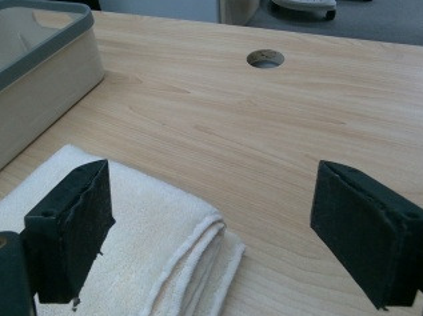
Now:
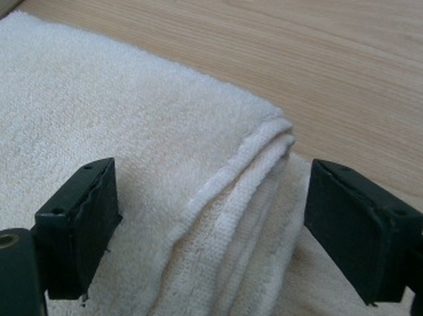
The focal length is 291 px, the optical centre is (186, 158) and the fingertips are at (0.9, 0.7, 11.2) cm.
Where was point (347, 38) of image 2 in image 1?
[271, 154]
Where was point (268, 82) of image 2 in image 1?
[221, 183]
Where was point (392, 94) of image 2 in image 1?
[296, 192]
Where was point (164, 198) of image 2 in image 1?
[155, 258]
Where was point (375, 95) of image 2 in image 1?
[286, 193]
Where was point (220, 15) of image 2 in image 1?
[192, 136]
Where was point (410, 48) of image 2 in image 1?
[307, 162]
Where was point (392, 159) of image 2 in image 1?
[294, 234]
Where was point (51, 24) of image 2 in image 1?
[89, 155]
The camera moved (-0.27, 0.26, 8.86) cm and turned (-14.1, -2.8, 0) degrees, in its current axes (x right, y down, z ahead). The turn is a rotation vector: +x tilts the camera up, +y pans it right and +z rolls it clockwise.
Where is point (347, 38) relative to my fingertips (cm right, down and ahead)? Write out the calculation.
Match in image 1: (271, 154)
Lens distortion: small
Without the rotation = (271, 154) rotated by (14.1, 2.8, 0) degrees = (290, 80)
Parallax in x = 290 - 347 = -57 px
Pixels from centre = 290 - 186 = 104 px
Depth = (focal length * move right - pixels from centre * move ahead) / parallax = (291 * (-0.27) - 104 * 8.86) / (-57) = (-78.57 - 921.44) / (-57) = -1000.01 / (-57) = 17.5 cm
Right of the camera = (x - centre x) * depth / focal length = (347 - 186) * 17.5 / 291 = 9.7 cm
Down from the camera = (y - centre y) * depth / focal length = (38 - 158) * 17.5 / 291 = -7.2 cm
From the fingertips = (right, down, depth) - fingertips = (9.7, -7.2, 17.5) - (0.9, 0.7, 11.2) = (8.8, -7.9, 6.3) cm
Between the fingers? no
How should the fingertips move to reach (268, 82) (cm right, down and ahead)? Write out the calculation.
Match in image 1: (221, 183)
Lens distortion: small
Without the rotation = (221, 183) rotated by (14.1, 2.8, 0) degrees = (236, 111)
Parallax in x = 236 - 268 = -32 px
Pixels from centre = 236 - 186 = 50 px
Depth = (focal length * move right - pixels from centre * move ahead) / parallax = (291 * (-0.27) - 50 * 8.86) / (-32) = (-78.57 - 443) / (-32) = -521.57 / (-32) = 16.3 cm
Right of the camera = (x - centre x) * depth / focal length = (268 - 186) * 16.3 / 291 = 4.6 cm
Down from the camera = (y - centre y) * depth / focal length = (82 - 158) * 16.3 / 291 = -4.3 cm
From the fingertips = (right, down, depth) - fingertips = (4.6, -4.3, 16.3) - (0.9, 0.7, 11.2) = (3.7, -5.0, 5.1) cm
Between the fingers? no
